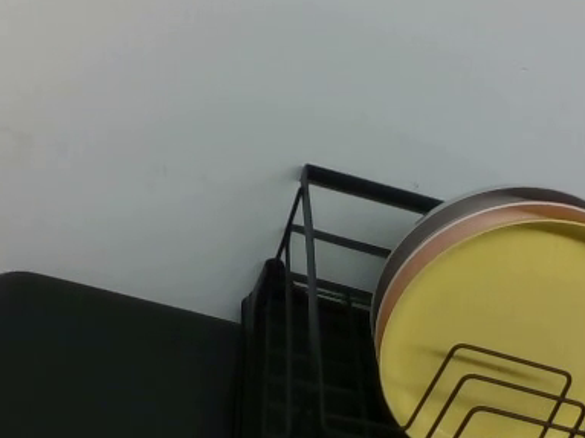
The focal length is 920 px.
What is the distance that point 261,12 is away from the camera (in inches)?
25.66

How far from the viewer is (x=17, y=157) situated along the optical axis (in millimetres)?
708

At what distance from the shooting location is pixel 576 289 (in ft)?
2.063

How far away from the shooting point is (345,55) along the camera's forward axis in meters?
0.668

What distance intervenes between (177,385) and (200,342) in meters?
0.059

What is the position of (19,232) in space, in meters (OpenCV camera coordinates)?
(-0.219, 0.011, 0.742)

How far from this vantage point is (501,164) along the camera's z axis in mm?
715

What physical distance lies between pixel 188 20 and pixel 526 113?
0.850ft

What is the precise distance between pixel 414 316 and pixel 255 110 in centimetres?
19.6

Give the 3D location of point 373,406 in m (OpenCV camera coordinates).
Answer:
(0.059, 0.138, 0.675)

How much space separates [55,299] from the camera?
0.715m

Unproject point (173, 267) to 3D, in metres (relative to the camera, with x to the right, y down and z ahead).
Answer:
(-0.098, 0.040, 0.761)

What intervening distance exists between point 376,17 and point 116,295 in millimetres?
300

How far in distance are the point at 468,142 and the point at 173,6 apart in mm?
242

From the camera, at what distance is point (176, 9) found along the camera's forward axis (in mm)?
650

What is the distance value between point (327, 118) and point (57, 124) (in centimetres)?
20.3

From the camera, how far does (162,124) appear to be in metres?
0.695

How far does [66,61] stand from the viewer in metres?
0.669
